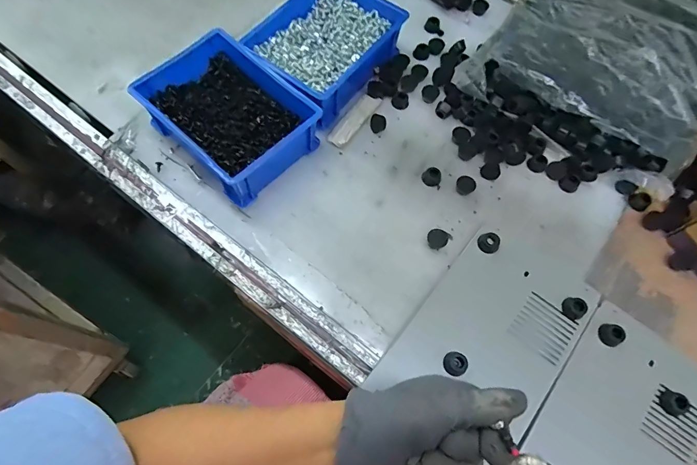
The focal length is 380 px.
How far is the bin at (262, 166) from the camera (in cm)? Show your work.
Opposite edges: (174, 56), (290, 166)
Real size ≈ 20.9 cm
Apparent size = √((290 − 174)² + (166 − 56)²) = 160 px
Distance = focal length × real size / apparent size = 380 × 20.9 / 160 = 49.6 cm
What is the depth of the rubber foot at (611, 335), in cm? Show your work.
Opposite edges: (597, 335), (626, 335)
Real size ≈ 3.2 cm
Apparent size = 626 − 597 = 29 px
Distance = focal length × real size / apparent size = 380 × 3.2 / 29 = 41.9 cm
